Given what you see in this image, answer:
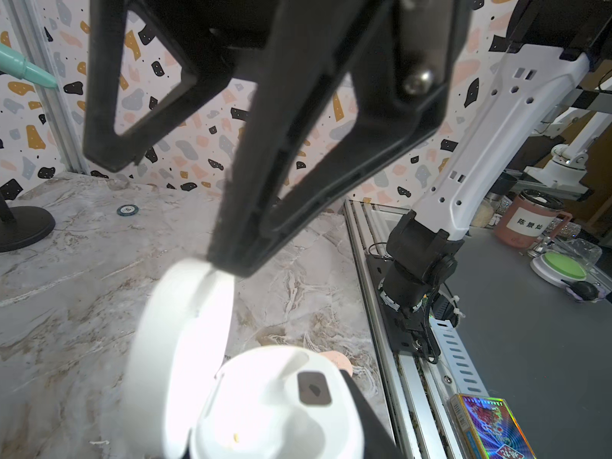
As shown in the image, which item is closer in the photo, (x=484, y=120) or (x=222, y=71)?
(x=222, y=71)

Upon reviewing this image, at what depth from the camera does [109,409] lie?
24.6 cm

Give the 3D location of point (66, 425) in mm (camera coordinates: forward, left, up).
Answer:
(226, 245, -187)

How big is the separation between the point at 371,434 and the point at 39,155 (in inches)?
32.48

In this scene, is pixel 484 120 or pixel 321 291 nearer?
pixel 484 120

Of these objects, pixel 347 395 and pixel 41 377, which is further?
pixel 41 377

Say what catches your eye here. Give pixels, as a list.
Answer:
- lid (181, 325)

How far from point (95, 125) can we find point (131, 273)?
37.1cm

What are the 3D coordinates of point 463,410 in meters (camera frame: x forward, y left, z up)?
(0.325, -0.190, -0.206)

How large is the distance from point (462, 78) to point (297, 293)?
0.540 metres

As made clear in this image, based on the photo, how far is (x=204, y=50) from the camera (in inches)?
4.91

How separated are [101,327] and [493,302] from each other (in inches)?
25.59

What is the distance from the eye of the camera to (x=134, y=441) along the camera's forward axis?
0.045 meters

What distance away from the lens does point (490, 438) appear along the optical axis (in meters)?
0.307

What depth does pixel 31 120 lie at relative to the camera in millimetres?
515

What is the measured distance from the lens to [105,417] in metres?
0.239

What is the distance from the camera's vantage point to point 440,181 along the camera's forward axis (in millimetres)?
349

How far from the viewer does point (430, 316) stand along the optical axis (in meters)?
0.449
